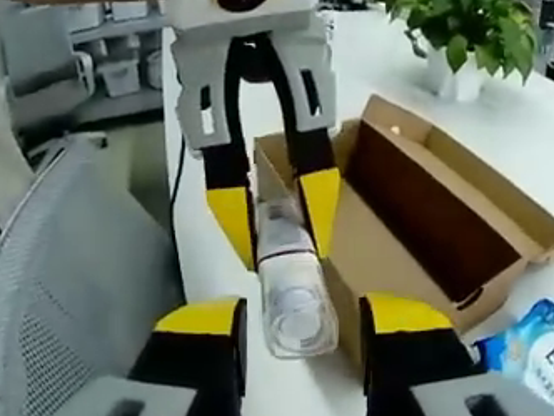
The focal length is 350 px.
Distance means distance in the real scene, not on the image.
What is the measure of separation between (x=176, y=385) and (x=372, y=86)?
0.83 meters

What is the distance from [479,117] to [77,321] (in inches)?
30.36

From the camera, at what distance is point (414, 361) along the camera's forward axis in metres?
0.07

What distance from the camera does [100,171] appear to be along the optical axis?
0.32 m

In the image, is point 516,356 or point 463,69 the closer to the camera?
point 516,356

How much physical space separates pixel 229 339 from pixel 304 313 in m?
0.05

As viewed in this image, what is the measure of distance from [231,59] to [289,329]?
142mm

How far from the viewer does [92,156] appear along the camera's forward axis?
1.038ft

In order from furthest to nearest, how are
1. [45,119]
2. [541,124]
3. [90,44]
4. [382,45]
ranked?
1. [90,44]
2. [45,119]
3. [382,45]
4. [541,124]

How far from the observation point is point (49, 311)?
0.21 m

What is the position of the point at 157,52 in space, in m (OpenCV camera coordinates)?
(-0.931, -1.141, 2.376)

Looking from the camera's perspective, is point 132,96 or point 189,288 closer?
point 189,288

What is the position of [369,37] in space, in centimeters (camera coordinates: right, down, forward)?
(34.9, -63.6, 118.1)

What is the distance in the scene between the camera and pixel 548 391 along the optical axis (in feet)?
0.65

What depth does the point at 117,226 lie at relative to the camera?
1.066ft

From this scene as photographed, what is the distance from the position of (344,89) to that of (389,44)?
20.23 inches

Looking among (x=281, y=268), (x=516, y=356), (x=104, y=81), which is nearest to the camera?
(x=281, y=268)

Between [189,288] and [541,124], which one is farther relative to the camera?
[541,124]

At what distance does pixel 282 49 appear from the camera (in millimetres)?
174

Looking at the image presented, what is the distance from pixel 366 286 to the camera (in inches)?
13.93

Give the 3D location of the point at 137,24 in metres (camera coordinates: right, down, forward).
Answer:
(-0.950, -1.164, 1.960)

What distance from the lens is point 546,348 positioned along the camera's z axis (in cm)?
22.5

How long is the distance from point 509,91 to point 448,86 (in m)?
0.25
